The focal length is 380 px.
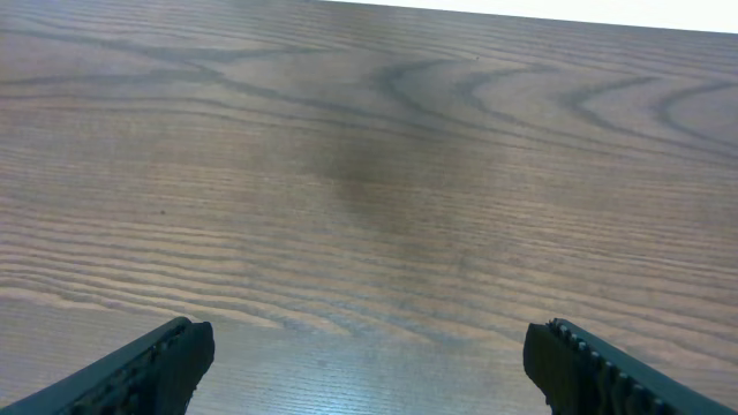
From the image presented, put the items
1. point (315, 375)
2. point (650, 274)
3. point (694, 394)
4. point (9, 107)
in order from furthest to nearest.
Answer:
point (9, 107), point (650, 274), point (315, 375), point (694, 394)

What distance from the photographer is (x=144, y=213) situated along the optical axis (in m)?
0.36

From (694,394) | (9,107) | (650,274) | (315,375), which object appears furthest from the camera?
(9,107)

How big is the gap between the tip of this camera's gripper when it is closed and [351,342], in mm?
246

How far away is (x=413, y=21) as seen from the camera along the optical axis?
0.41 m

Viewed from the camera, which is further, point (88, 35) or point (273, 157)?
point (88, 35)

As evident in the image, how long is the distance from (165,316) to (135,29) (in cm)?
31.6

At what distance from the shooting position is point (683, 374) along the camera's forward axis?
1.043 feet

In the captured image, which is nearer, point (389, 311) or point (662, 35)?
point (389, 311)

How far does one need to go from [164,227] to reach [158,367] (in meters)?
0.31

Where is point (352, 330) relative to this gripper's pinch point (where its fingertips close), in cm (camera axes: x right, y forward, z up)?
(-1.6, 23.3, -7.3)

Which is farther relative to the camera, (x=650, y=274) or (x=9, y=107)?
(x=9, y=107)

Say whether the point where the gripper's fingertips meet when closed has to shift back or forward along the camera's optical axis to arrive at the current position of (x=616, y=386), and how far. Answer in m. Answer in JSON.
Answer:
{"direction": "back", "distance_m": 0.024}

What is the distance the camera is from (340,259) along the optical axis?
1.130 ft

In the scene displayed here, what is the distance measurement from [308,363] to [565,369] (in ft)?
0.89

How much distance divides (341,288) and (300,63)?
240 mm

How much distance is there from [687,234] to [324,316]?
0.35 metres

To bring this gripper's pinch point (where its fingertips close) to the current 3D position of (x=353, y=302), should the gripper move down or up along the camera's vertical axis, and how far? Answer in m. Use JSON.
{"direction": "down", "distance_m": 0.050}

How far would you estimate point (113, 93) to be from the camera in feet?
1.28

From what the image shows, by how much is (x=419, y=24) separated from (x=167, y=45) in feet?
0.91

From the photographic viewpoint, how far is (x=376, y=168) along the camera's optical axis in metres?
0.37

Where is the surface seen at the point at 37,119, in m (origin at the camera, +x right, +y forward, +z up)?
(-0.346, 0.383, 0.092)

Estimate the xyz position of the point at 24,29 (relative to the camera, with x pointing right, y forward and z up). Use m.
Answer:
(-0.384, 0.411, 0.198)

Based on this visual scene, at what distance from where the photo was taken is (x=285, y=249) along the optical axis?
0.35 m

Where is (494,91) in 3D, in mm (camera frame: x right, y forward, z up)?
(128, 389, 122)

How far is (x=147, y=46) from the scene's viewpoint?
40.5 cm

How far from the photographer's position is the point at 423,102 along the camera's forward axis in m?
0.39
